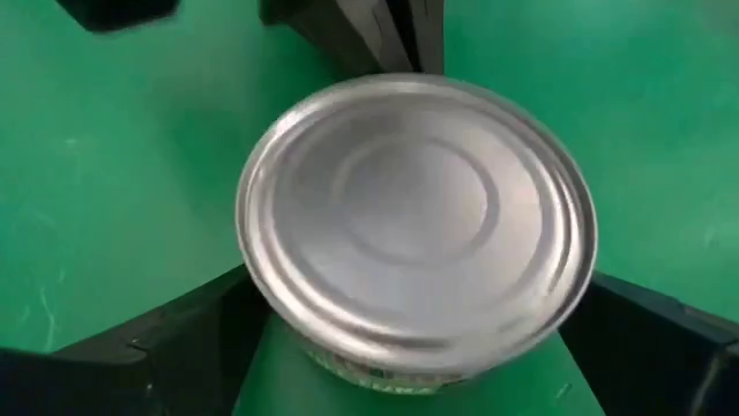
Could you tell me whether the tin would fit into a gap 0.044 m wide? No
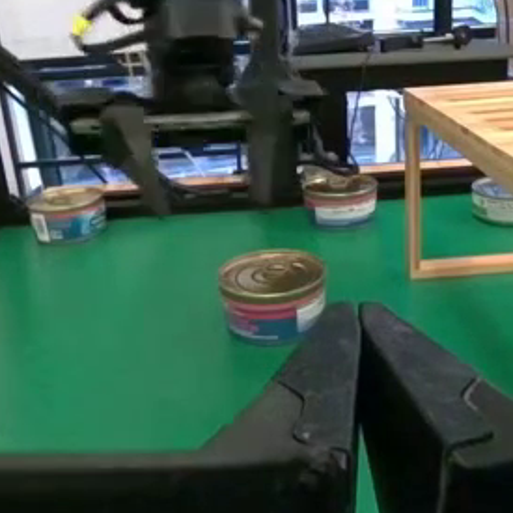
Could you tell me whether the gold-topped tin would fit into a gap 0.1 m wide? Yes
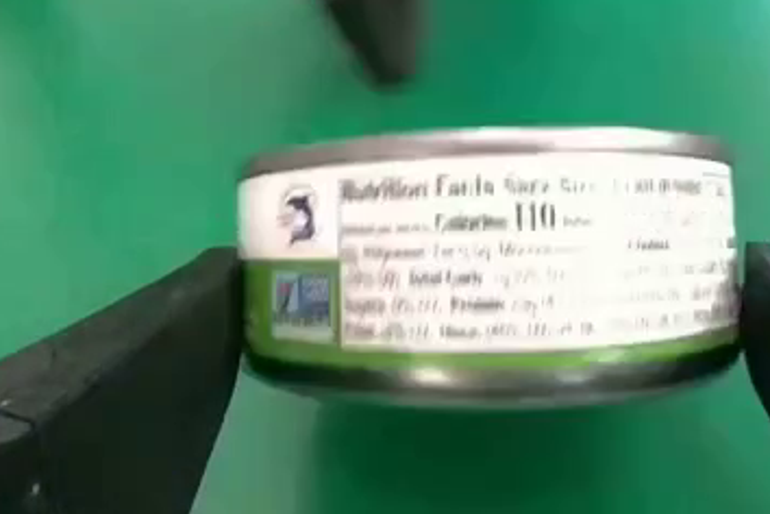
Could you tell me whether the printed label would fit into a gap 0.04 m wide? Yes
